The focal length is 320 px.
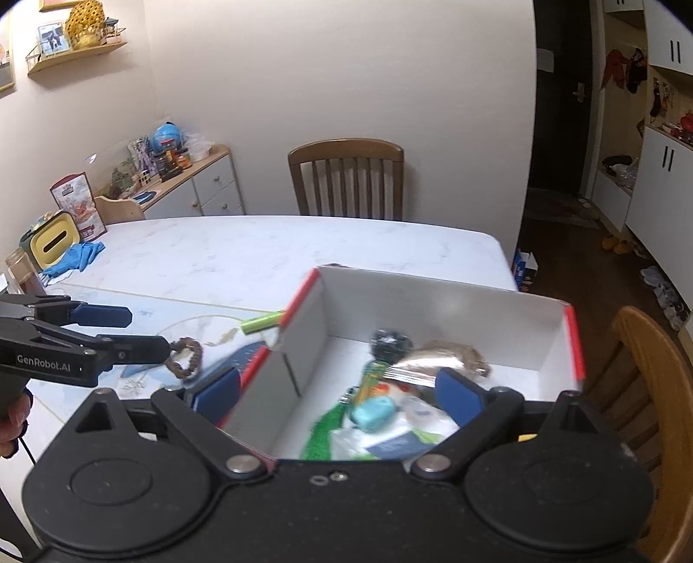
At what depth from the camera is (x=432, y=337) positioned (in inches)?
14.40

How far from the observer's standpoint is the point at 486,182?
3.862 feet

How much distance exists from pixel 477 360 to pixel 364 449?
0.144 meters

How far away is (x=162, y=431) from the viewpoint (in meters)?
0.077

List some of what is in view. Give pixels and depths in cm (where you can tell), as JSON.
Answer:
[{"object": "sideboard", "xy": [204, 182], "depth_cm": 118.4}, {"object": "silver pouch", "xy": [416, 360], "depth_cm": 30.6}, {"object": "yellow tissue box", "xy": [54, 245]}, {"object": "jar", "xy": [24, 271]}, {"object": "brown bead bracelet", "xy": [186, 357]}, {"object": "wooden chair", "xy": [347, 178], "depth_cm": 127.4}]

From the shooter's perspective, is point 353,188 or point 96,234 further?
point 353,188

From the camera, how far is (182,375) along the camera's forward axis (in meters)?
0.377

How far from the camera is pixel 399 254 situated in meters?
0.559

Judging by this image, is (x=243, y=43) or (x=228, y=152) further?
(x=228, y=152)

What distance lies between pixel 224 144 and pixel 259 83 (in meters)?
0.340

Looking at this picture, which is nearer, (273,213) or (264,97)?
(264,97)

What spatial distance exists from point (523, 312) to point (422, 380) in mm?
131

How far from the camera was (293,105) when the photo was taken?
3.759 ft

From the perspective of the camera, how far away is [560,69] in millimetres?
1708

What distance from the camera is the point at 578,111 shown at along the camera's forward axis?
188.5cm

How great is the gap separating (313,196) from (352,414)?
117.0 cm

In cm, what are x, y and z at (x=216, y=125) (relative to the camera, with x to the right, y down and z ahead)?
(-55.8, -77.4, 125.2)

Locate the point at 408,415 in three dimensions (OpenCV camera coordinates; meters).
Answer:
(0.062, 0.107, 0.270)
